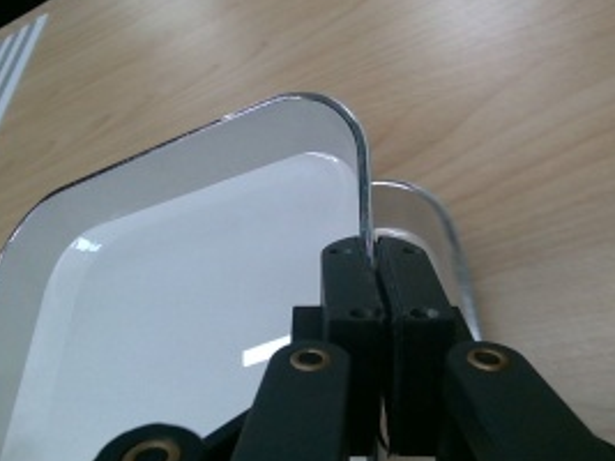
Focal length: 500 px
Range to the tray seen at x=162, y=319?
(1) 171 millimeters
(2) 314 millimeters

(1)

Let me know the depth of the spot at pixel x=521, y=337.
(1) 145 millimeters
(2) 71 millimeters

(1)

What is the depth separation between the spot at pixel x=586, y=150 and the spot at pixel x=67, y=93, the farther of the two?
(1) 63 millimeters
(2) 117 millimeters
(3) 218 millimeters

(3)

